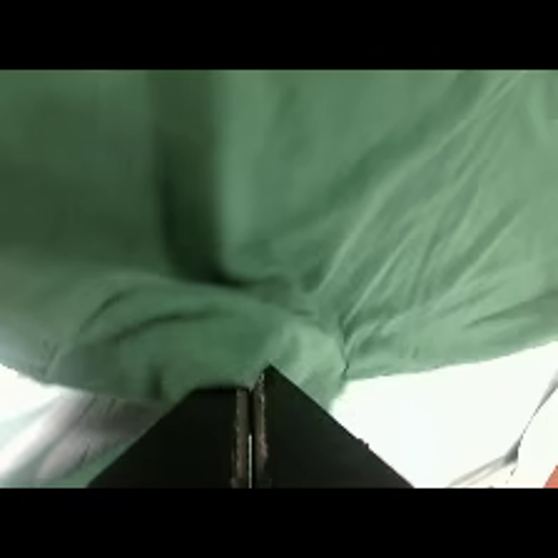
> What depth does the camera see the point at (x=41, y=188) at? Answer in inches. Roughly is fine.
6 inches
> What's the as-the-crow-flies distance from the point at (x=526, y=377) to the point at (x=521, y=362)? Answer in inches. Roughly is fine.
2 inches
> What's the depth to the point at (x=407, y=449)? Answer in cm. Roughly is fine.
47 centimetres
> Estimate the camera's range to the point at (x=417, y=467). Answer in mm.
509 millimetres
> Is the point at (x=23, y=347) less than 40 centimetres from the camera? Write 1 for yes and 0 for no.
1
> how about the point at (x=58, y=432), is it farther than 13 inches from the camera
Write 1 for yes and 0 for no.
0
